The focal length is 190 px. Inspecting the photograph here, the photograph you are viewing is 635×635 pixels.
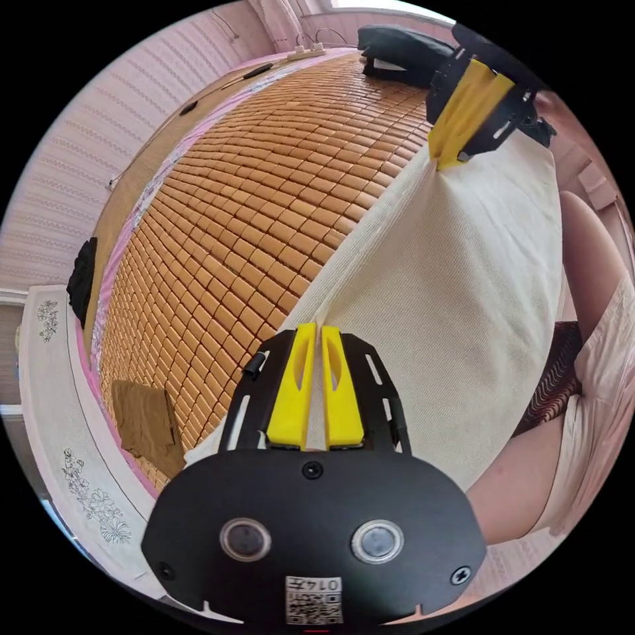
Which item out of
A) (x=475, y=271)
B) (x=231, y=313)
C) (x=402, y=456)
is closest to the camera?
(x=402, y=456)

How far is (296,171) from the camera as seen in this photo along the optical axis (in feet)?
0.77

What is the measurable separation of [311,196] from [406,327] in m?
0.22

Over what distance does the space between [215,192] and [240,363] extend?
319 mm

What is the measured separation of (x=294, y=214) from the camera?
0.23 m

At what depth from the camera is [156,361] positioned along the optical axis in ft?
0.93

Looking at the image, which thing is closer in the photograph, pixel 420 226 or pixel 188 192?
pixel 420 226

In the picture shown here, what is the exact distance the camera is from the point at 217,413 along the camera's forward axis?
245 mm

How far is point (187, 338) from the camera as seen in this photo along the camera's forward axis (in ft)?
0.87

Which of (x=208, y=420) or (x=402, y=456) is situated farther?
(x=208, y=420)

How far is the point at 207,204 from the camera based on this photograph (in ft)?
0.89

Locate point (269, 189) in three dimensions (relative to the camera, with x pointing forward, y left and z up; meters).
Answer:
(0.244, 0.079, 0.214)

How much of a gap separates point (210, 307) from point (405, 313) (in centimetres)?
27.0

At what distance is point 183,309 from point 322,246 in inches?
9.91

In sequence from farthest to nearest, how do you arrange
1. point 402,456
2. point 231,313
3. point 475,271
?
point 231,313 → point 475,271 → point 402,456

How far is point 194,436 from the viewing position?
0.847 ft

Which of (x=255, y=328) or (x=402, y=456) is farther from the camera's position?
(x=255, y=328)

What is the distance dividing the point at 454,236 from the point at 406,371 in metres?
0.18

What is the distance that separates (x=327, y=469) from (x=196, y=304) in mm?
303

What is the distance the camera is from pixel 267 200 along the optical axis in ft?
0.80

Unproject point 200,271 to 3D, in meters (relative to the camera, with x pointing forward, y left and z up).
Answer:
(0.263, 0.197, 0.087)

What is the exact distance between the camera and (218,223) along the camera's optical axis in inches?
10.27

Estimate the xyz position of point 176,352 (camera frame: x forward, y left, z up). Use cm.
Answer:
(27.1, 25.4, -5.0)
